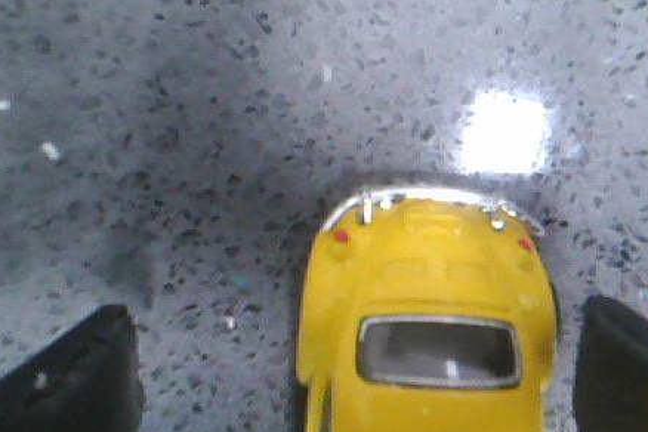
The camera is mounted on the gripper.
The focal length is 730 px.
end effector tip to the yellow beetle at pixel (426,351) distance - 0.015 m
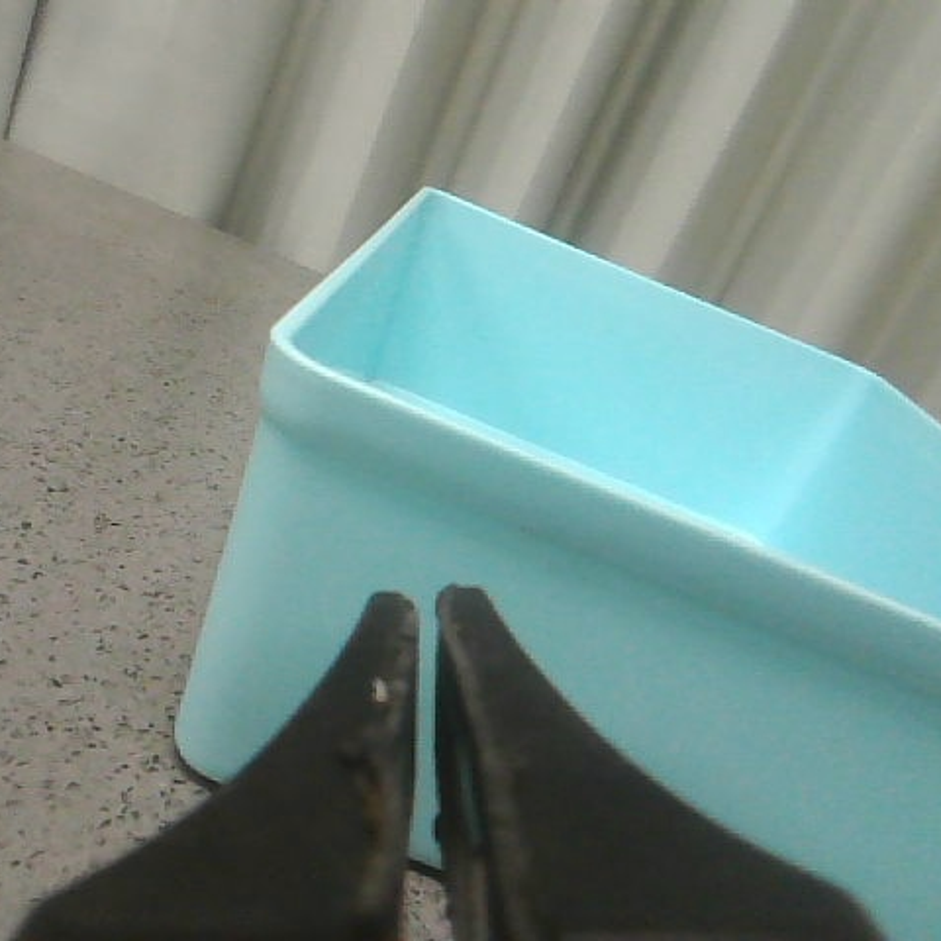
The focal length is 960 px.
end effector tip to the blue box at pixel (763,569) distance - 0.085 m
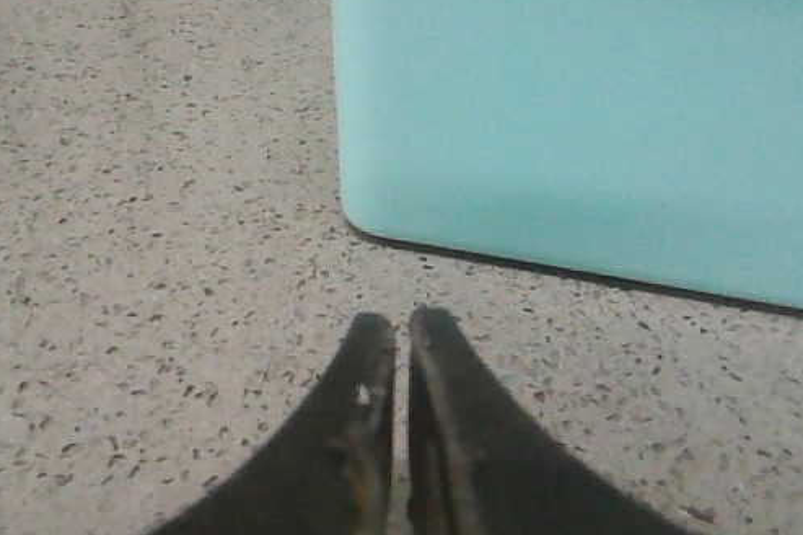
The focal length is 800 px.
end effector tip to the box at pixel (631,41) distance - 0.086 m
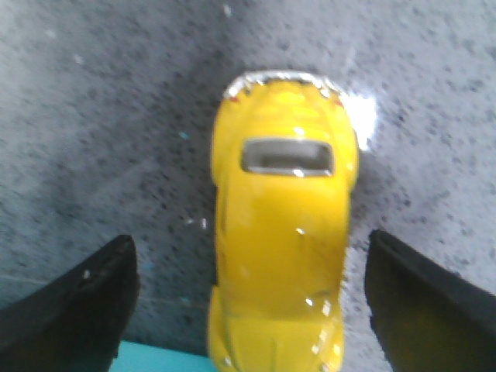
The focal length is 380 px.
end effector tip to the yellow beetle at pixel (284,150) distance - 0.042 m
